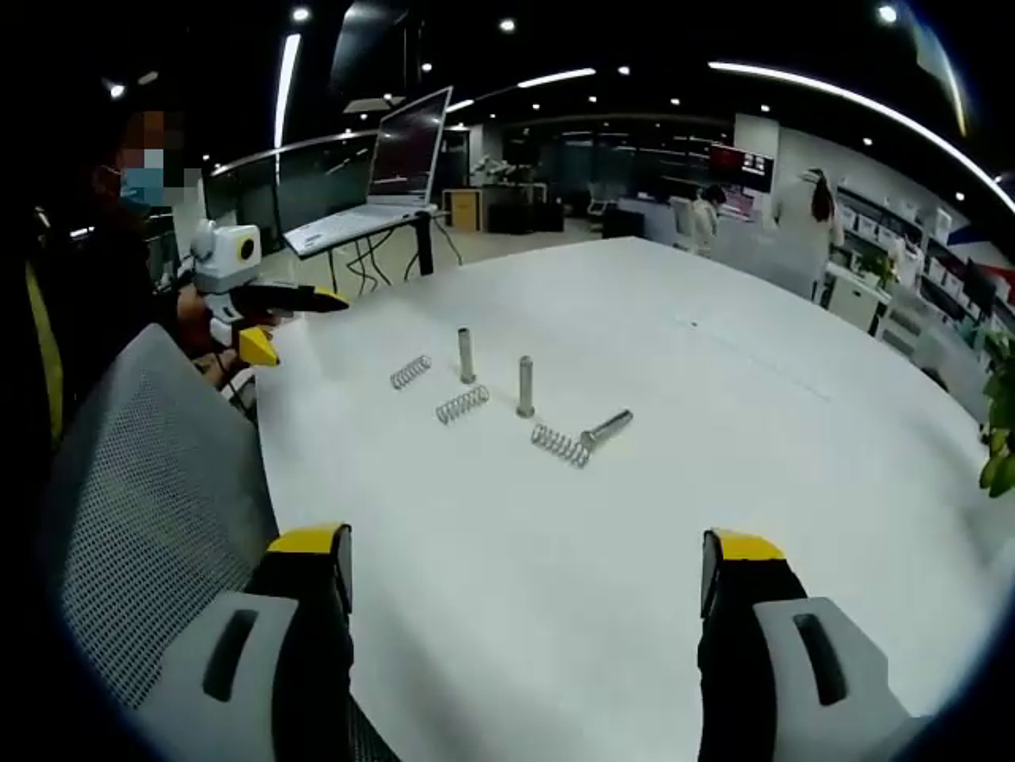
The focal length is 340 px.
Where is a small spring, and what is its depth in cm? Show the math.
Location: (478, 396)
Edges: (438, 417), (487, 390)
Size in the image = sqrt((487 - 438)^2 + (417 - 390)^2) = 56 px
Actual size ≈ 5.7 cm
Depth = focal length * actual size / size in the image = 340 * 5.7 / 56 = 34.6 cm
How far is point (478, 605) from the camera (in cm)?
17.0
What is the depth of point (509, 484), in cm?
24.8
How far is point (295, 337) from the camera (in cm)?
45.9
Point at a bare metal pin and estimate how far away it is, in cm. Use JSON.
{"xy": [527, 411], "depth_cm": 30.8}
